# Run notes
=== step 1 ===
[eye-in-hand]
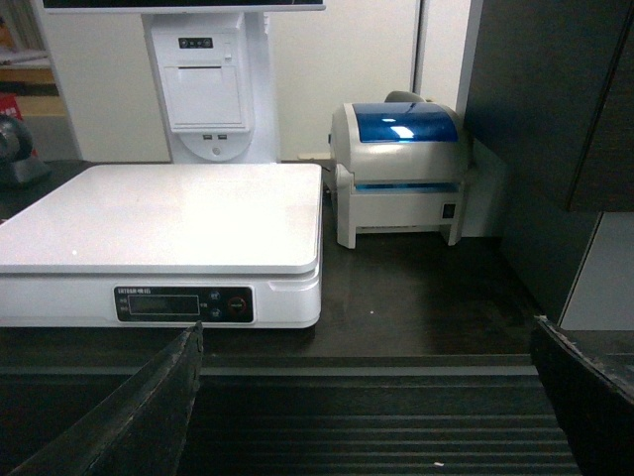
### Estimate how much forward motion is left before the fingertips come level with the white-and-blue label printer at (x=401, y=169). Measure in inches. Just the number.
16.1

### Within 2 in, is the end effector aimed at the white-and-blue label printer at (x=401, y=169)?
nope

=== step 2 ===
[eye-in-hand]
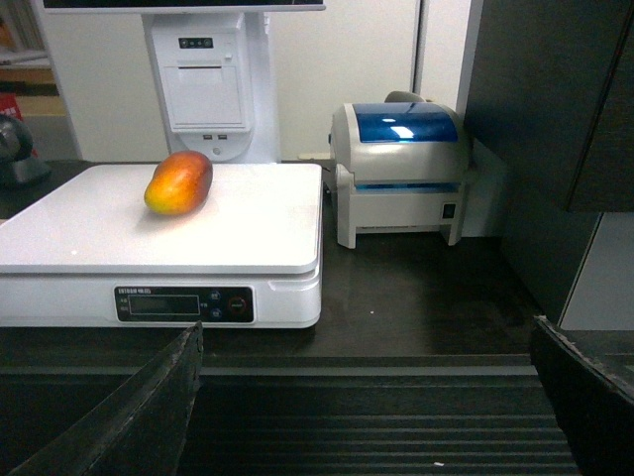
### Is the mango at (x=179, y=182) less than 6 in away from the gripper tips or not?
nope

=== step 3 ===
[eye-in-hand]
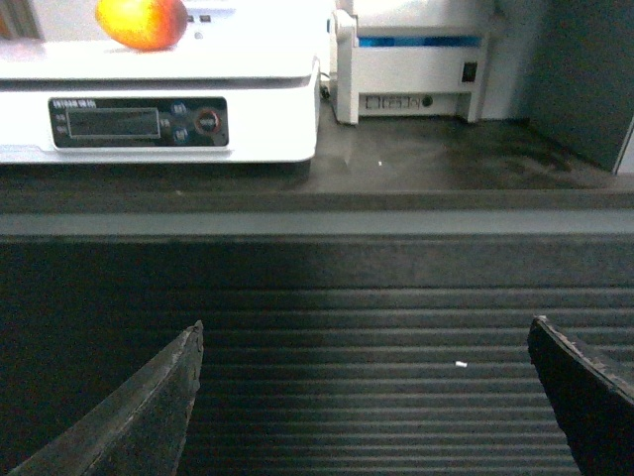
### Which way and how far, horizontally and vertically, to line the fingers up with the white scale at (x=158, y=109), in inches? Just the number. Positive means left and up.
(+5.2, +0.5)

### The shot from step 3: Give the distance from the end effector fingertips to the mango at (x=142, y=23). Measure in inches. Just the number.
14.6

